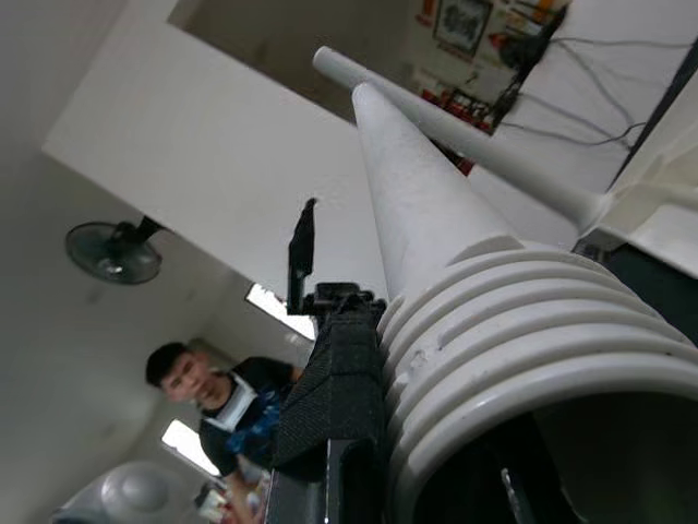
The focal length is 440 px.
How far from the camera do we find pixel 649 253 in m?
0.384

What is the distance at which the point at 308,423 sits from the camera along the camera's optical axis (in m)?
0.067

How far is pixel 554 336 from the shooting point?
67 mm

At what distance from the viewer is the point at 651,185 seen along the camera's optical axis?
401 mm

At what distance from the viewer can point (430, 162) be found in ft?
0.592

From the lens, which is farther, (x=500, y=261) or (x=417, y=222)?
(x=417, y=222)

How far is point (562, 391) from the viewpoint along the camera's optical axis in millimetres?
60

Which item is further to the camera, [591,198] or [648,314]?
[591,198]

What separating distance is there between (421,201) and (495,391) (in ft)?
0.267

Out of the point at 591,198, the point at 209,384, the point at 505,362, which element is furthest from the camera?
the point at 209,384

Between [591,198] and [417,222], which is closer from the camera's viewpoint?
[417,222]

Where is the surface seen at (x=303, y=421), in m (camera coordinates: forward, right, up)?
(0.068, -0.007, -0.026)

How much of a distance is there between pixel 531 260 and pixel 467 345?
2.0 cm

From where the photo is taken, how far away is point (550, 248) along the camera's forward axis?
0.257 feet

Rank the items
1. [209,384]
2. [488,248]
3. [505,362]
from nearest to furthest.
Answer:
[505,362]
[488,248]
[209,384]

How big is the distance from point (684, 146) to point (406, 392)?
47.9 centimetres

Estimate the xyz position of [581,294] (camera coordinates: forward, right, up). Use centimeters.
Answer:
(7.3, 3.9, -0.6)

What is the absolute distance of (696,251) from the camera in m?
0.294

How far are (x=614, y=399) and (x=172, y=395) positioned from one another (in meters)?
1.509

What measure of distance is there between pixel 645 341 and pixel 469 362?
1.01 inches

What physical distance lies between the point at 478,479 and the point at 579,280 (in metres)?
0.037

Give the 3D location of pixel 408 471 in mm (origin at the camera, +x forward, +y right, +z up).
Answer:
(65, 9, -32)

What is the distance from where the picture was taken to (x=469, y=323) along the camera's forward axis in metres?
0.070
